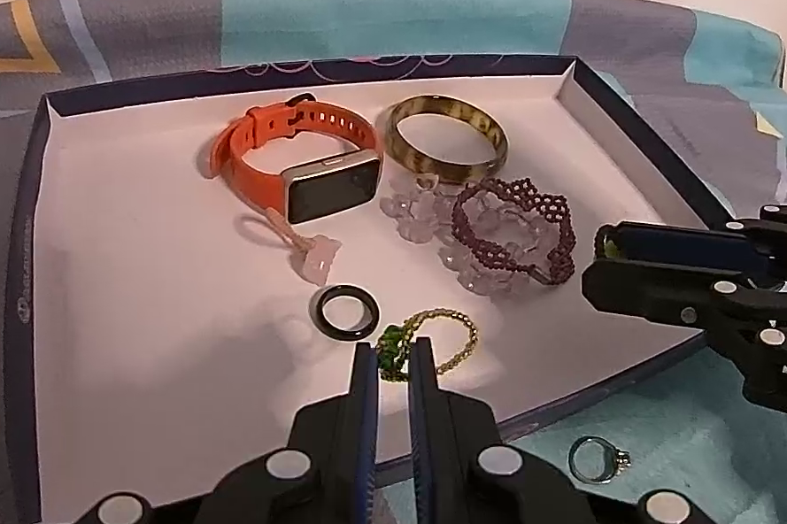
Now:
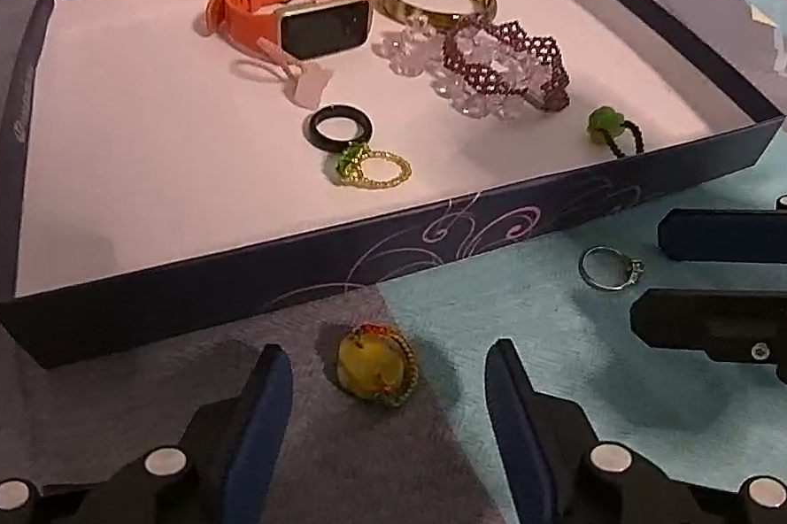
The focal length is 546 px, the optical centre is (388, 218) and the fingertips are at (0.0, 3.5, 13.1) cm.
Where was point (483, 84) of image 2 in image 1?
[491, 259]
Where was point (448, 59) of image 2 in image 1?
[456, 228]
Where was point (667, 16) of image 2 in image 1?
[678, 163]
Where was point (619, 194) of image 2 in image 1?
[614, 389]
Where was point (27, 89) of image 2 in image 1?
[27, 252]
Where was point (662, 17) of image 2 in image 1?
[673, 163]
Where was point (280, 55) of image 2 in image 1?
[288, 228]
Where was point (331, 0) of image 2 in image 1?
[341, 161]
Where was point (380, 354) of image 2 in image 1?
out of view
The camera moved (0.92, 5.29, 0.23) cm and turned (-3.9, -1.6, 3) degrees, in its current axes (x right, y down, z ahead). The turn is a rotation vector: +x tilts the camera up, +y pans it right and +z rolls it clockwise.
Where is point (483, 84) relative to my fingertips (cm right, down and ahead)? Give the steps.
Same point in image 1: (491, 259)
Lens distortion: small
Without the rotation = (491, 259) rotated by (3.9, 1.6, -3) degrees = (508, 216)
Disparity in y = 216 − 84 = 132 px
Pixels from centre = 216 − 218 = -2 px
Depth = (focal length × move down − pixels from centre × move ahead) ÷ disparity = (546 × 5.29 − (-2) × 0.23) ÷ 132 = (2888.34 − (-0.46)) ÷ 132 = 2888.8 ÷ 132 = 21.9 cm
Right of the camera ≈ 4.0 cm
Down from the camera ≈ -5.6 cm
From the fingertips = (right, down, depth) − fingertips = (4.0, -5.6, 21.9) − (0.0, 3.5, 13.1) = (4.0, -9.1, 8.8) cm
Between the fingers? no
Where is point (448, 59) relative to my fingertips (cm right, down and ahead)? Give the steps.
Same point in image 1: (456, 228)
Lens distortion: small
Without the rotation = (456, 228) rotated by (3.9, 1.6, -3) degrees = (471, 187)
Disparity in y = 187 − 59 = 128 px
Pixels from centre = 187 − 218 = -31 px
Depth = (focal length × move down − pixels from centre × move ahead) ÷ disparity = (546 × 5.29 − (-31) × 0.23) ÷ 128 = (2888.34 − (-7.13)) ÷ 128 = 2895.47 ÷ 128 = 22.6 cm
Right of the camera ≈ 2.6 cm
Down from the camera ≈ -6.8 cm
From the fingertips = (right, down, depth) − fingertips = (2.6, -6.8, 22.6) − (0.0, 3.5, 13.1) = (2.6, -10.3, 9.5) cm
Between the fingers? no
